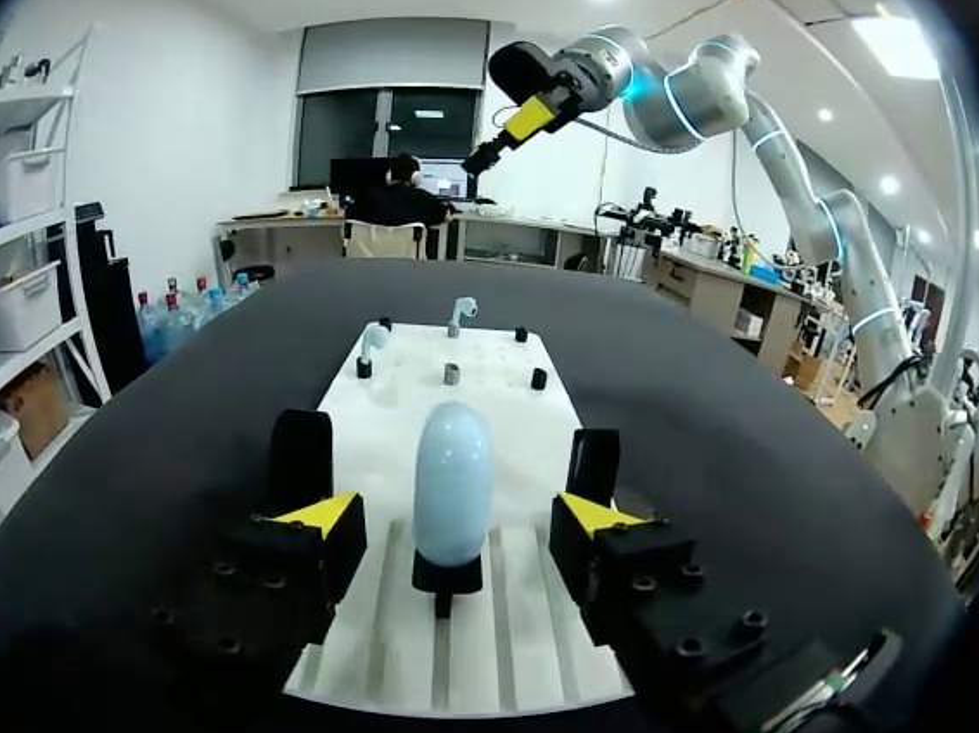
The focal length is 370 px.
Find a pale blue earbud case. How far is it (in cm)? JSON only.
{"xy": [452, 478], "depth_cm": 9.5}
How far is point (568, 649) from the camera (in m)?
0.088
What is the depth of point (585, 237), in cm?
242.6
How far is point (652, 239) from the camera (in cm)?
181.3
